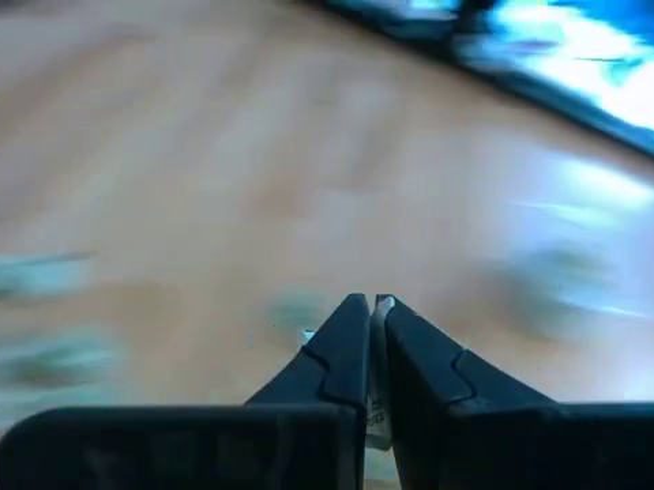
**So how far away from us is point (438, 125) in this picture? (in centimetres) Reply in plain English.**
Seen from the camera, point (438, 125) lies at a depth of 41.8 cm.

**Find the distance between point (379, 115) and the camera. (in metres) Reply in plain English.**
Along the camera's viewing axis, point (379, 115) is 0.396 m out.

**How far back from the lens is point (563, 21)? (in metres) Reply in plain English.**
From the lens, point (563, 21) is about 0.527 m away.

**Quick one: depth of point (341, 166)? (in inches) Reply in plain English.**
Looking through the camera, point (341, 166) is about 13.1 in away.

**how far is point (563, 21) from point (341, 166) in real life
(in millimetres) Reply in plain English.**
The distance from point (341, 166) to point (563, 21) is 401 mm.

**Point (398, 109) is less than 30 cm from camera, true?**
no

